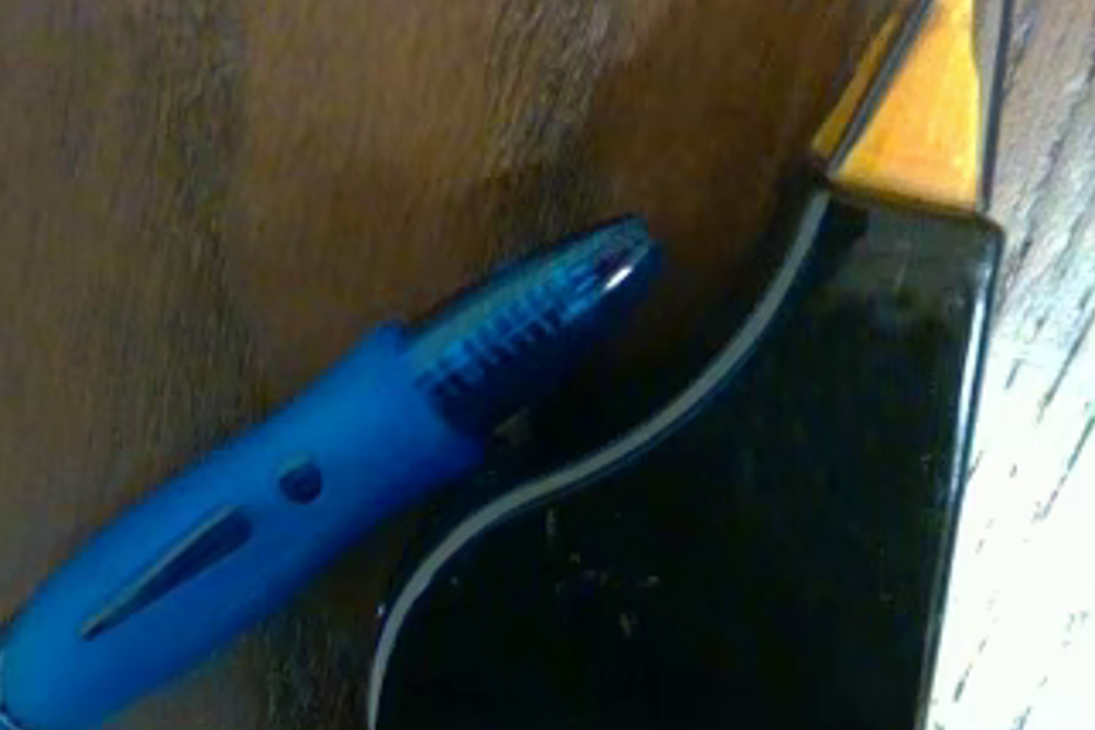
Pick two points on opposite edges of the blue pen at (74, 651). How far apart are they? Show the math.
Physical span ≈ 1.1 cm
Opposite edges: (35, 594), (116, 712)
Span in pixels = √((116 − 35)² + (712 − 594)²) = 143 px
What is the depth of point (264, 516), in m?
0.076
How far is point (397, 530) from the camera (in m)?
0.085
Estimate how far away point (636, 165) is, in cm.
7.4
